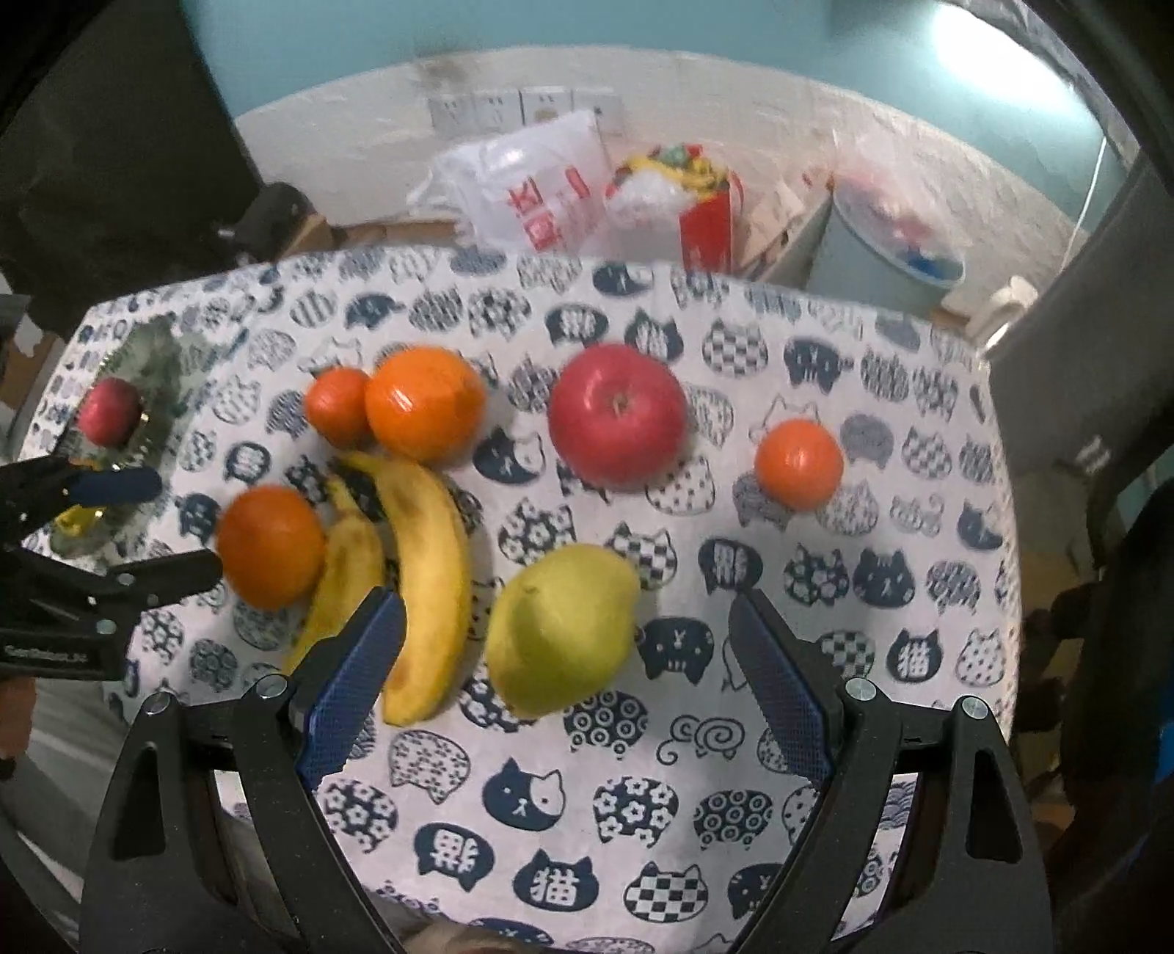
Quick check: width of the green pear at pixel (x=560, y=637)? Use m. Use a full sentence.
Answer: The green pear at pixel (x=560, y=637) is roughly 0.071 m across.
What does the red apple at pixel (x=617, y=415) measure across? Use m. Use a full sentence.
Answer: The width across the red apple at pixel (x=617, y=415) works out to 0.067 m.
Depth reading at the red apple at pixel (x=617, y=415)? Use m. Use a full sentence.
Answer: Seen from the camera, the red apple at pixel (x=617, y=415) lies at a depth of 0.200 m.
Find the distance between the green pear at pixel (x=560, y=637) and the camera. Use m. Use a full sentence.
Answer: Seen from the camera, the green pear at pixel (x=560, y=637) lies at a depth of 0.163 m.
